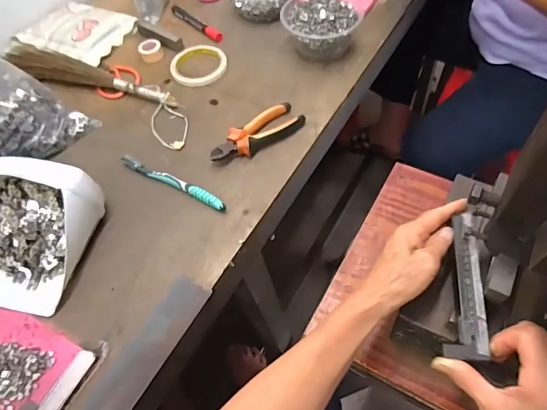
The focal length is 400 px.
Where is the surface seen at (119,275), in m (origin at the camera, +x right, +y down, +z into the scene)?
(-0.191, 0.090, 0.520)

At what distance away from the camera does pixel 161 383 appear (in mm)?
461

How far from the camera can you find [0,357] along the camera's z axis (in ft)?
1.512

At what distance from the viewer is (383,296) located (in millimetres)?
349

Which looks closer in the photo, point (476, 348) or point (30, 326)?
point (476, 348)

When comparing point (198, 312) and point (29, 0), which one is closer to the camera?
point (198, 312)

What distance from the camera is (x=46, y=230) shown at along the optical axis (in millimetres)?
524

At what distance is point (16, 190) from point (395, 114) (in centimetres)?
95.9

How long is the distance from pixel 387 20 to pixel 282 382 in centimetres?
66.6

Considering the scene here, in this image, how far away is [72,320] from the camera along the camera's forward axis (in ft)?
1.614

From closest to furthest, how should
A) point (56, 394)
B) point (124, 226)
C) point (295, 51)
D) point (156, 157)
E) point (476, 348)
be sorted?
point (476, 348), point (56, 394), point (124, 226), point (156, 157), point (295, 51)

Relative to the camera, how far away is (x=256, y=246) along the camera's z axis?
562 mm

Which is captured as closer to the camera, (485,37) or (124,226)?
(124,226)

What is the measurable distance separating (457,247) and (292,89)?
0.406 metres

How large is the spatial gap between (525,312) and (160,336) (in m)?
0.391

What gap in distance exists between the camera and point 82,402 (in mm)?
440

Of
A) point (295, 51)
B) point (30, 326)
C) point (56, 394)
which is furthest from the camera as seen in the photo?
point (295, 51)

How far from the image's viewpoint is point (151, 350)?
454 mm

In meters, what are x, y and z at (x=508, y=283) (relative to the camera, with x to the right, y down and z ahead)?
(0.213, 0.071, 0.333)

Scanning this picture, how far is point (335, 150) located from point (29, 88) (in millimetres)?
961

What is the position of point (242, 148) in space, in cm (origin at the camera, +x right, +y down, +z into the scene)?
(-4.1, -8.0, 58.3)

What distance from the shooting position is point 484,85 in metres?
0.826

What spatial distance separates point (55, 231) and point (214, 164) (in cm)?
21.8
